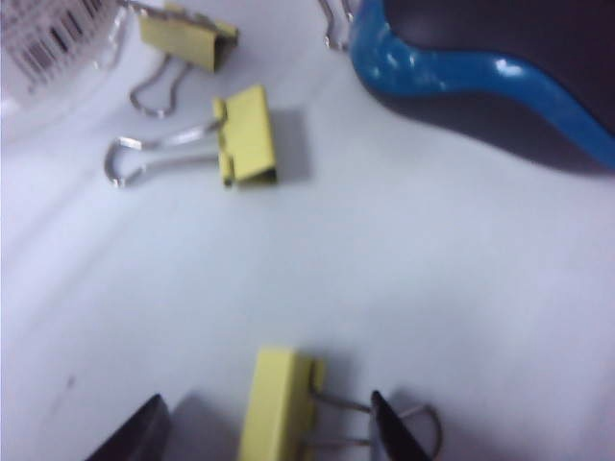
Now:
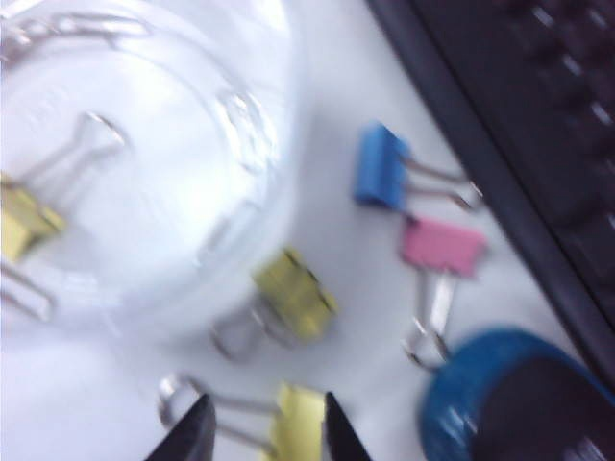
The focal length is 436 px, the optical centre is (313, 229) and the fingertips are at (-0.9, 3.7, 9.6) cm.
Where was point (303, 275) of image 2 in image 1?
[182, 22]
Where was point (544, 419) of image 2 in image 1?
out of view
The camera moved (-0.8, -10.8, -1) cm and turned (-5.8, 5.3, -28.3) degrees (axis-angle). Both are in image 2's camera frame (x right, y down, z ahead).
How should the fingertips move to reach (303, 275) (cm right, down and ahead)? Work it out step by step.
In image 1: (182, 22)
Lens distortion: small
Without the rotation = (182, 22) rotated by (5.8, -5.3, 28.3) degrees = (265, -91)
Shift in y = -91 - 275 = -366 px
Pixels from centre = -91 - 229 = -320 px
Depth = (focal length * move down - pixels from centre * move ahead) / shift = (436 * (-10.8) - (-320) * (-1)) / (-366) = (-4708.8 - 320) / (-366) = -5028.8 / (-366) = 13.7 cm
Right of the camera = (x - centre x) * depth / focal length = (303 - 313) * 13.7 / 436 = -0.3 cm
Down from the camera = (y - centre y) * depth / focal length = (275 - 229) * 13.7 / 436 = 1.4 cm
Offset = (right, down, depth) - fingertips = (-0.3, 1.4, 13.7) - (-0.9, 3.7, 9.6) = (0.6, -2.3, 4.1) cm
Between the fingers? no
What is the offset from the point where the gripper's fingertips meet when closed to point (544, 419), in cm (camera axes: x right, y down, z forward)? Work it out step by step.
In image 1: out of view, so can't triangulate
Depth by eye ≈ 11.8 cm
Right of the camera = (x - centre x) * depth / focal length = (544 - 313) * 11.8 / 436 = 6.3 cm
Down from the camera = (y - centre y) * depth / focal length = (419 - 229) * 11.8 / 436 = 5.1 cm
Offset = (right, down, depth) - fingertips = (6.3, 5.1, 11.8) - (-0.9, 3.7, 9.6) = (7.2, 1.4, 2.2) cm
Between the fingers? no
